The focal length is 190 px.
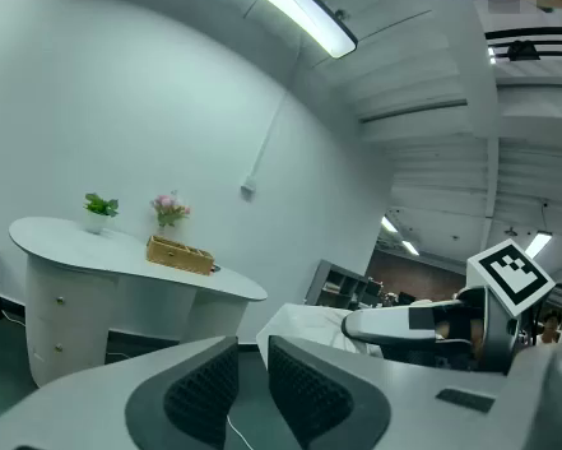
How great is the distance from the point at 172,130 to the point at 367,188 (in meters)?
2.231

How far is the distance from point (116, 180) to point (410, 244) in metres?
6.128

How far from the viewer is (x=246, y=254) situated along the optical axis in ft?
4.861

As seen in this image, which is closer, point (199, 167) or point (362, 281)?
point (199, 167)

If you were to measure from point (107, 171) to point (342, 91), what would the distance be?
224.9cm

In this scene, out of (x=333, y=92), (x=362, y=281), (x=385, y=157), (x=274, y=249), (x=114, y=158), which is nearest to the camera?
(x=114, y=158)

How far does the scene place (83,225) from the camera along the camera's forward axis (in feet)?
2.318

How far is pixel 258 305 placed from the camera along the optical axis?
1612 mm

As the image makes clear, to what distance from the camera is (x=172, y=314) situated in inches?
46.54

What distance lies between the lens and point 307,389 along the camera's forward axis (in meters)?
0.067

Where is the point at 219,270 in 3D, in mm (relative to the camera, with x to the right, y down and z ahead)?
(-371, 279, 1108)

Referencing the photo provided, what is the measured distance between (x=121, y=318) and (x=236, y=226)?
1.074 meters

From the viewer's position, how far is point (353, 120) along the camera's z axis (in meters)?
2.112

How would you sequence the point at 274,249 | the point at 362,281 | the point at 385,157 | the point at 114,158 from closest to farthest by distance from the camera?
the point at 114,158, the point at 274,249, the point at 362,281, the point at 385,157

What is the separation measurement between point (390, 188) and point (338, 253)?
4.888 ft

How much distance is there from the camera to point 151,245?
2.420ft

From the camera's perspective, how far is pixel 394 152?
8.057 feet

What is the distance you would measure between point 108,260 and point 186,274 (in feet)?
1.123

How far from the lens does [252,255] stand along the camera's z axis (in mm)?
1516

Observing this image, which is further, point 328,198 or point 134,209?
point 328,198

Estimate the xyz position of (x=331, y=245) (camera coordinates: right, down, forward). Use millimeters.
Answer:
(564, 219, 2102)

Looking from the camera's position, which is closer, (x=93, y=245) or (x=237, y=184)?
(x=93, y=245)

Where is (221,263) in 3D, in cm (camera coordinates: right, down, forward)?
(-44.3, 28.2, 135.8)
